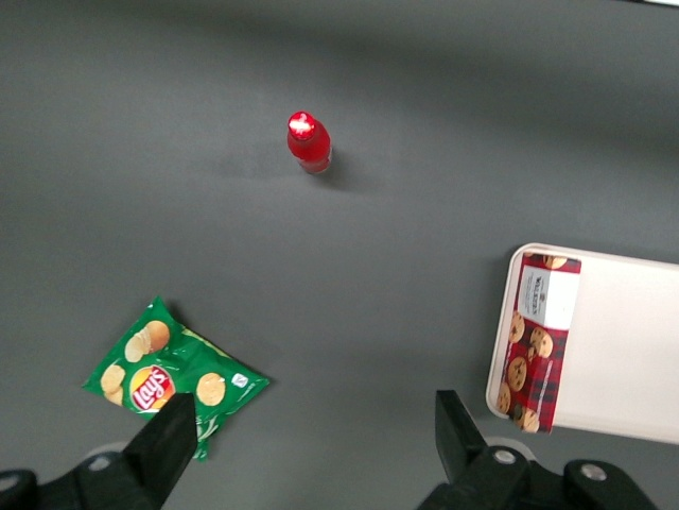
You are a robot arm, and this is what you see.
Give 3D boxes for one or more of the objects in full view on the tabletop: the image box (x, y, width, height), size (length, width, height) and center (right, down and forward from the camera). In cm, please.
red bottle: [288, 112, 44, 62], [4.4, 4.2, 18.9], [-3.3, -12.8, 51.1] cm

